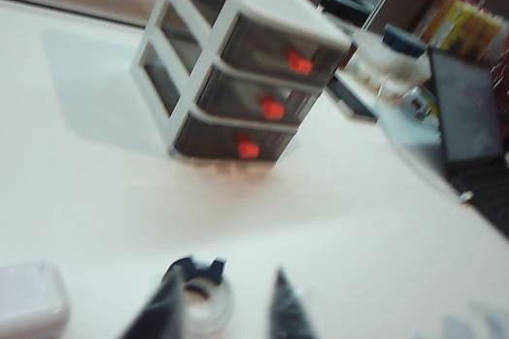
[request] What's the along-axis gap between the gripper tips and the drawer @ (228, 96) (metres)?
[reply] 0.289
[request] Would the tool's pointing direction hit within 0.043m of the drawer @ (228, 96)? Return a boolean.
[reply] false
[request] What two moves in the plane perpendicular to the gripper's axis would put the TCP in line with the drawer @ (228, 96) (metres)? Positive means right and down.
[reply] [-0.033, 0.100]
